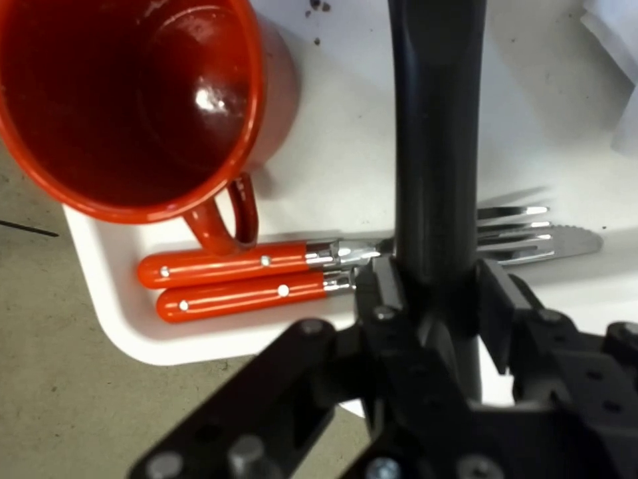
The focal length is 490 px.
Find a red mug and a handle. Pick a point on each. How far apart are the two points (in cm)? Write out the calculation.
Red mug: pixel (141, 92), depth ≈ 23.0 cm
Handle: pixel (195, 303), depth ≈ 24.1 cm
Difference across the image ≈ 10.3 cm
Depth difference = 24.1 - 23.0 = 1.1 cm
Straight-line distance = √(difference across the image² + depth difference²) = √(10.3² + 1.1²) = 10.4 cm
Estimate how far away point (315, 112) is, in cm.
22.5
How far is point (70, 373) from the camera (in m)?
1.172
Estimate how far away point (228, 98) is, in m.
0.227
